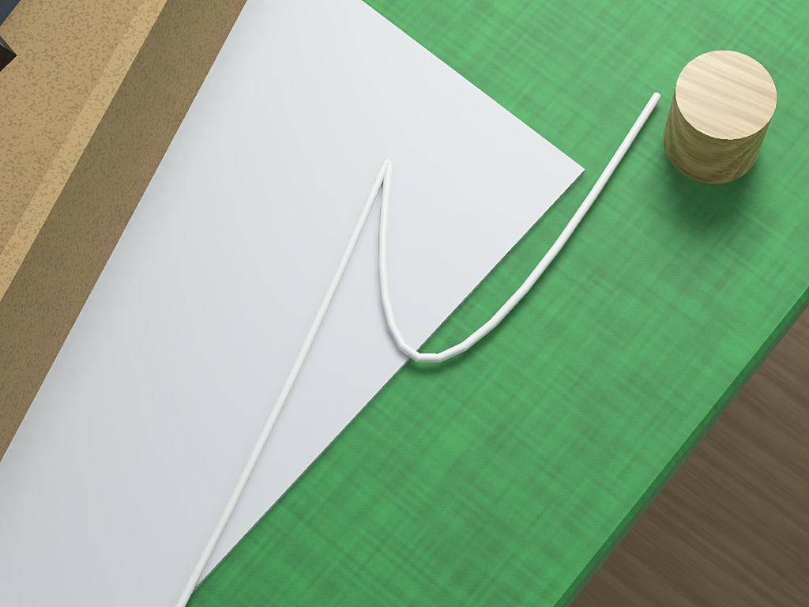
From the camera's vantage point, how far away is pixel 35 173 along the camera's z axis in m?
0.704

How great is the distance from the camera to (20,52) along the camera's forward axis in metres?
0.724

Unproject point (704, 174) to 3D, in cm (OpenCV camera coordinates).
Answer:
(11.0, -4.7, 70.2)

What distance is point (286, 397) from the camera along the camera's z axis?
0.671 meters

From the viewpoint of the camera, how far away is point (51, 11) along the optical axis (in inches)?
28.77

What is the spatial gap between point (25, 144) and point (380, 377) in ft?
0.524

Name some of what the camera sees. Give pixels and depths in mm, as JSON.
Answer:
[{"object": "cylinder", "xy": [719, 116], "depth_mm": 679}]

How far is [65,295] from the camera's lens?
66.4 centimetres

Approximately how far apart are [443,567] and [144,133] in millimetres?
185

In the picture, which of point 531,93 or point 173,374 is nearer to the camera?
point 173,374

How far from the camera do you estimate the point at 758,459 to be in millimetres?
1377

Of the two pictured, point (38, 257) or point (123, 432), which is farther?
point (123, 432)

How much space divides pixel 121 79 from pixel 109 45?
92 mm

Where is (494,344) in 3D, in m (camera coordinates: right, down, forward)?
(0.032, 0.015, 0.684)

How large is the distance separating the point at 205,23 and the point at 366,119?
0.228 feet

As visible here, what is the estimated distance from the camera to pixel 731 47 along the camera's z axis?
730mm

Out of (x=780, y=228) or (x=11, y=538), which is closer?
(x=11, y=538)

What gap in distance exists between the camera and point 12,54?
2.133 feet
